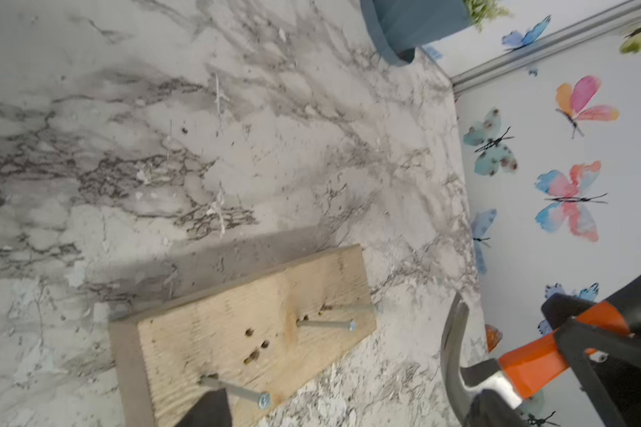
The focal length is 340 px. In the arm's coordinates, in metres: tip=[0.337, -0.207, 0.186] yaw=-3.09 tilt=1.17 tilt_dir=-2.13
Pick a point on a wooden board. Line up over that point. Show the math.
Wooden board: pixel (195, 338)
Spot straight below the gripper: (99, 382)
Error right in the image: about 0.027 m
Error up in the image: about 0.021 m
Image right, in the arm's axes = (cos(yaw), sin(yaw)) = (cos(-3.09), sin(-3.09)) = (-0.999, -0.052)
Image up, in the arm's axes = (-sin(yaw), cos(yaw)) = (0.052, -0.999)
Move = error right * image right + error up * image up = 0.027 * (-0.999, -0.052) + 0.021 * (0.052, -0.999) = (-0.026, -0.022) m
Target = tip + move = (0.337, -0.207) + (-0.026, -0.022) = (0.311, -0.229) m
Length of the move = sqrt((-0.026)^2 + (-0.022)^2) = 0.034 m
Lined up to begin with (within 0.02 m)? 0.034 >= 0.02, so no
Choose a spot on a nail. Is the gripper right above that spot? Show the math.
Nail: pixel (321, 324)
Spot straight below the gripper: (99, 382)
Error right in the image: about 0.111 m
Error up in the image: about 0.032 m
Image right, in the arm's axes = (cos(yaw), sin(yaw)) = (cos(-3.09), sin(-3.09)) = (-0.999, -0.052)
Image up, in the arm's axes = (-sin(yaw), cos(yaw)) = (0.052, -0.999)
Move = error right * image right + error up * image up = 0.111 * (-0.999, -0.052) + 0.032 * (0.052, -0.999) = (-0.109, -0.038) m
Target = tip + move = (0.337, -0.207) + (-0.109, -0.038) = (0.228, -0.245) m
Length of the move = sqrt((-0.109)^2 + (-0.038)^2) = 0.115 m
Lined up (within 0.02 m)? 0.115 >= 0.02, so no
